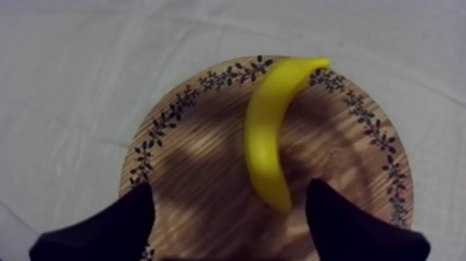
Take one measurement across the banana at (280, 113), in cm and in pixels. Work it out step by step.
Physical size ≈ 12.8 cm
Edge pixels: (259, 194), (295, 58)
Apparent size = √((295 - 259)² + (194 - 58)²) = 141 px
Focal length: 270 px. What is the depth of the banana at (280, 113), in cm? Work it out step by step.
Depth = focal length · physical size / apparent size = 270 · 12.8 / 141 = 24.5 cm
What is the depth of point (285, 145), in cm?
25.9
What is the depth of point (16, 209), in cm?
28.8
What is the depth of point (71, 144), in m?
0.29
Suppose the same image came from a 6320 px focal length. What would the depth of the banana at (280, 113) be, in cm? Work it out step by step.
Depth = focal length · physical size / apparent size = 6320 · 12.8 / 141 = 573.7 cm
